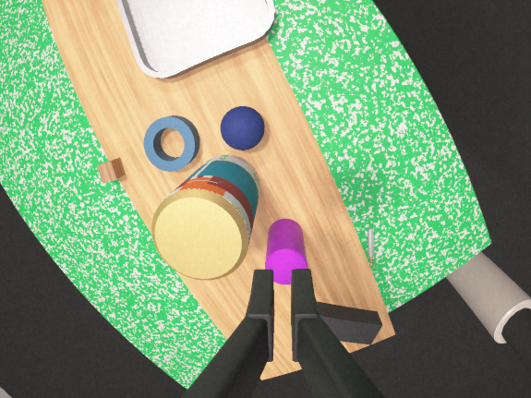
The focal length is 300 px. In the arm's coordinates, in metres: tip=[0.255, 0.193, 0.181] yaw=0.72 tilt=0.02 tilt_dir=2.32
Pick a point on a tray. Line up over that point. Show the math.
Tray: pixel (191, 17)
Going straight down, the gripper lands at: (281, 178)
Error right in the picture: about -0.085 m
Error up in the picture: about 0.162 m
Picture right, in the arm's axes = (cos(yaw), sin(yaw)) = (cos(0.72), sin(0.72)) = (0.752, 0.659)
Picture up, in the arm's axes = (-sin(yaw), cos(yaw)) = (-0.659, 0.752)
Move = error right * picture right + error up * picture up = -0.085 * (0.752, 0.659) + 0.162 * (-0.659, 0.752) = (-0.171, 0.066) m
New position = tip + move = (0.255, 0.193) + (-0.171, 0.066) = (0.084, 0.259) m
Distance to move = sqrt((-0.171)^2 + 0.066^2) = 0.183 m
Lined up to begin with (within 0.02 m)? 0.183 >= 0.02, so no
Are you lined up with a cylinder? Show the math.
Cylinder: pixel (285, 249)
Going straight down, the gripper lands at: (281, 178)
Error right in the picture: about 0.003 m
Error up in the picture: about -0.042 m
Picture right, in the arm's axes = (cos(yaw), sin(yaw)) = (cos(0.72), sin(0.72)) = (0.752, 0.659)
Picture up, in the arm's axes = (-sin(yaw), cos(yaw)) = (-0.659, 0.752)
Move = error right * picture right + error up * picture up = 0.003 * (0.752, 0.659) + (-0.042) * (-0.659, 0.752) = (0.030, -0.030) m
New position = tip + move = (0.255, 0.193) + (0.030, -0.030) = (0.285, 0.163) m
Distance to move = sqrt(0.030^2 + (-0.030)^2) = 0.042 m
Lined up (within 0.02 m)? 0.042 >= 0.02, so no
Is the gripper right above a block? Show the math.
Block: pixel (351, 322)
Going straight down, the gripper lands at: (281, 178)
Error right in the picture: about 0.080 m
Error up in the picture: about -0.165 m
Picture right, in the arm's axes = (cos(yaw), sin(yaw)) = (cos(0.72), sin(0.72)) = (0.752, 0.659)
Picture up, in the arm's axes = (-sin(yaw), cos(yaw)) = (-0.659, 0.752)
Move = error right * picture right + error up * picture up = 0.080 * (0.752, 0.659) + (-0.165) * (-0.659, 0.752) = (0.169, -0.071) m
New position = tip + move = (0.255, 0.193) + (0.169, -0.071) = (0.424, 0.122) m
Distance to move = sqrt(0.169^2 + (-0.071)^2) = 0.183 m
Lined up (within 0.02 m)? 0.183 >= 0.02, so no
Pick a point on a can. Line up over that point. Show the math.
Can: pixel (209, 219)
Going straight down, the gripper lands at: (281, 178)
Error right in the picture: about -0.044 m
Error up in the picture: about 0.007 m (measured in the arm's xy plane; from this camera angle, the point appears below the landing spot)
Picture right, in the arm's axes = (cos(yaw), sin(yaw)) = (cos(0.72), sin(0.72)) = (0.752, 0.659)
Picture up, in the arm's axes = (-sin(yaw), cos(yaw)) = (-0.659, 0.752)
Move = error right * picture right + error up * picture up = -0.044 * (0.752, 0.659) + 0.007 * (-0.659, 0.752) = (-0.038, -0.024) m
New position = tip + move = (0.255, 0.193) + (-0.038, -0.024) = (0.217, 0.169) m
Distance to move = sqrt((-0.038)^2 + (-0.024)^2) = 0.045 m
Lined up to begin with (within 0.02 m)? 0.045 >= 0.02, so no
